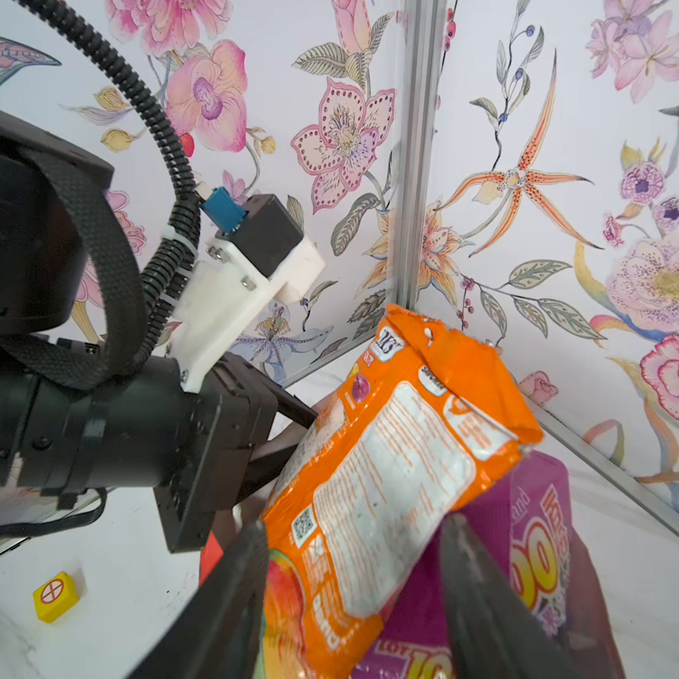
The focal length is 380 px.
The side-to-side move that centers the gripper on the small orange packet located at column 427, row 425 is 0.027 meters to the right.
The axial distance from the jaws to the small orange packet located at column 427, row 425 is 0.050 meters.
